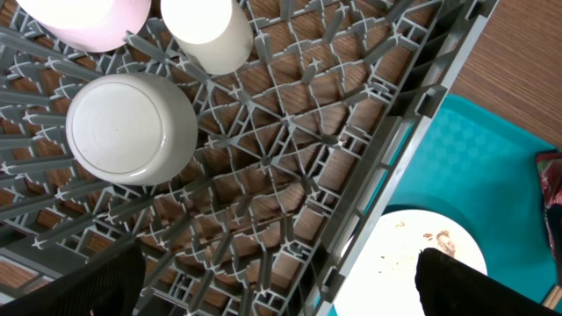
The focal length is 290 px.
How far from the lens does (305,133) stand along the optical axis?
34.0 cm

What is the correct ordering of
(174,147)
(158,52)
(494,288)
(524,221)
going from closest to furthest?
(494,288)
(174,147)
(158,52)
(524,221)

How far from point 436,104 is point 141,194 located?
1.081ft

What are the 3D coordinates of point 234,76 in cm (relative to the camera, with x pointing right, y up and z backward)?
(-5.5, 9.5, -33.0)

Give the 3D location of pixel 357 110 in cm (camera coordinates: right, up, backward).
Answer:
(9.0, 5.8, -33.9)

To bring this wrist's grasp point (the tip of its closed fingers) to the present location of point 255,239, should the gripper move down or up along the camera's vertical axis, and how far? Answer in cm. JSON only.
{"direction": "down", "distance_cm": 6.5}

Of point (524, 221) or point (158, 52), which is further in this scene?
point (524, 221)

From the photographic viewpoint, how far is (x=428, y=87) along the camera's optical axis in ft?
0.86

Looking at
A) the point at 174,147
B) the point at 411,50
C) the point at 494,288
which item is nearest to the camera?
the point at 494,288

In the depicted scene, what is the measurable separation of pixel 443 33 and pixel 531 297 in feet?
1.16

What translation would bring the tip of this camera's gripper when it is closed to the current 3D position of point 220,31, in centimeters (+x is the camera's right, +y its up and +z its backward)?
(-4.8, 13.6, -13.2)

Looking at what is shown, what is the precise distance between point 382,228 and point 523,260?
0.19 metres

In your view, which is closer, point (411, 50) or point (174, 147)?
point (174, 147)

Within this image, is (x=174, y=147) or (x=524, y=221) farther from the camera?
(x=524, y=221)

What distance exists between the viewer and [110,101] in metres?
0.25

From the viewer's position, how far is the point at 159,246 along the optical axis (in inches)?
13.99

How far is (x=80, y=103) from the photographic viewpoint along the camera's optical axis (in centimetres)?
24.8

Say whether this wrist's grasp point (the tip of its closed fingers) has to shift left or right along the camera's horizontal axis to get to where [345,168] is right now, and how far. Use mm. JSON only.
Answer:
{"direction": "right", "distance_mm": 78}

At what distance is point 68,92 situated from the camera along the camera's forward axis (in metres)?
0.32

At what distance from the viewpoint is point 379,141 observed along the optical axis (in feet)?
1.01

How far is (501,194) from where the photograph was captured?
35.3 centimetres

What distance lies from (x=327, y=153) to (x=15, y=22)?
1.307ft

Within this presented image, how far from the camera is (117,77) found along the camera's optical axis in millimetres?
249

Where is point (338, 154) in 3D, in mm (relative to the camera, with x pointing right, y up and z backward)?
(68, 6, -344)

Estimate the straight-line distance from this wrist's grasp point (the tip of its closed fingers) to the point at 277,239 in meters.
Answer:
0.27

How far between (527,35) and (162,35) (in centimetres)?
43.3

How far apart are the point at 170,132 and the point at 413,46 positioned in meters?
0.28
